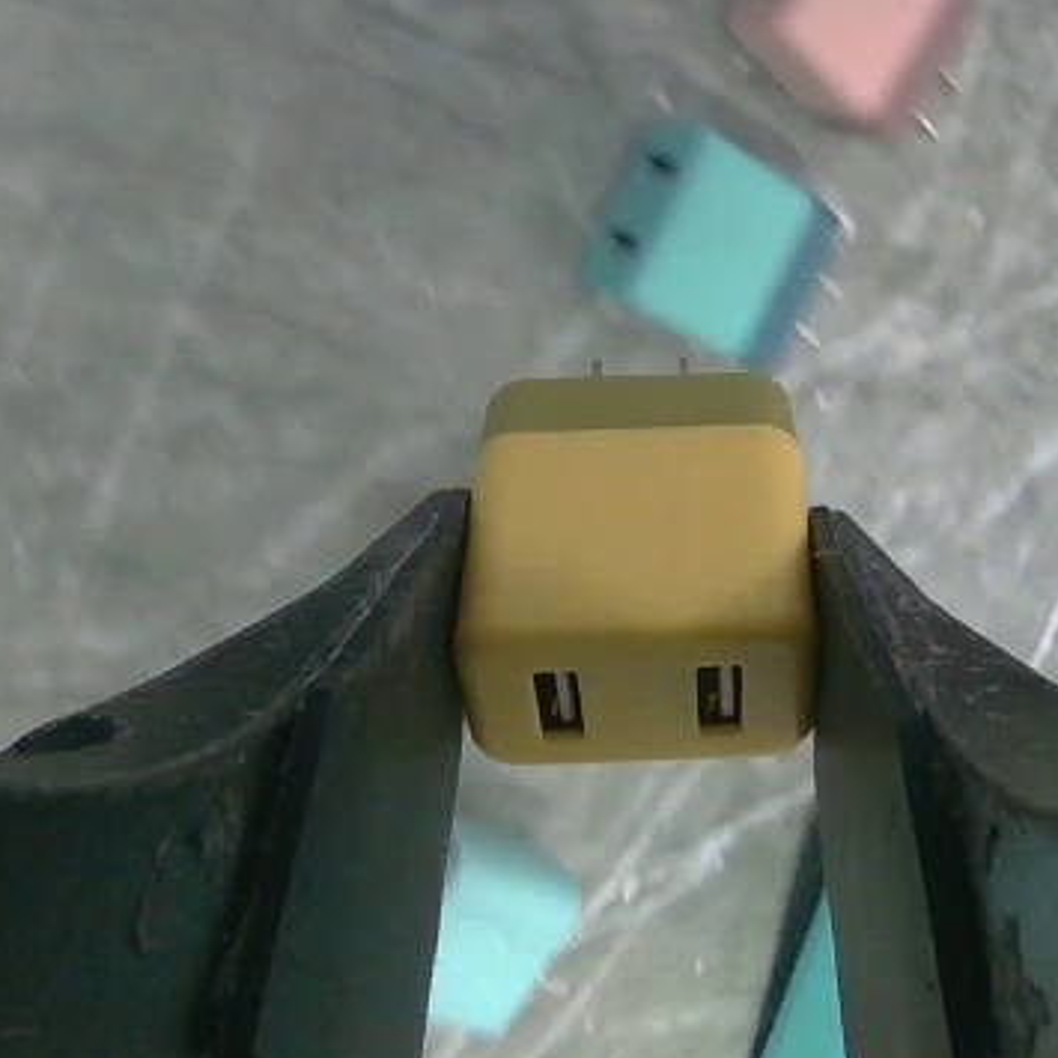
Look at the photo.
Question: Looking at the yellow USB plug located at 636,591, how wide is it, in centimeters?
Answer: 3.7 cm.

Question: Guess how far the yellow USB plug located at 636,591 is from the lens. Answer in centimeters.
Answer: 12.4 cm.

